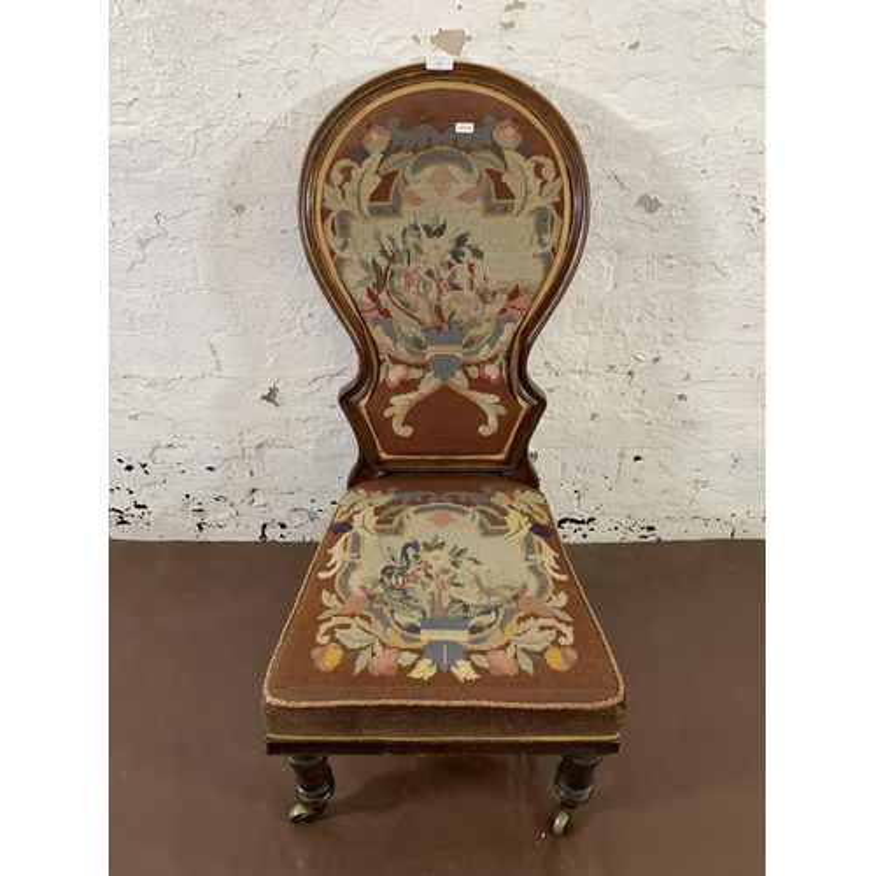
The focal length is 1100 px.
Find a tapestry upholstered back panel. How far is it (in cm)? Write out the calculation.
Position in the image: (445, 258)
Edge pixels: (442, 465), (445, 72)
Span in pixels = √((445 - 442)² + (465 - 72)²) = 393 px
Physical span ≈ 62.3 cm
Depth = focal length · physical span / span in pixels = 1100 · 62.3 / 393 = 174.4 cm
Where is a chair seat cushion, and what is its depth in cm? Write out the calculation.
Position in the image: (442, 624)
Edge pixels: (288, 624), (596, 624)
Span in pixels = 596 - 288 = 308 px
Physical span ≈ 43.4 cm
Depth = focal length · physical span / span in pixels = 1100 · 43.4 / 308 = 155.0 cm
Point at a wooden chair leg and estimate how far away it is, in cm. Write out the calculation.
Position in the image: (573, 787)
Edge pixels: (556, 834), (586, 755)
Span in pixels = √((586 - 556)² + (834 - 755)²) = 85 px
Physical span ≈ 12.6 cm
Depth = focal length · physical span / span in pixels = 1100 · 12.6 / 85 = 163.1 cm
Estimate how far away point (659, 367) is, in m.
2.095
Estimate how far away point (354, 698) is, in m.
1.480
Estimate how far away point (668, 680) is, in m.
1.976
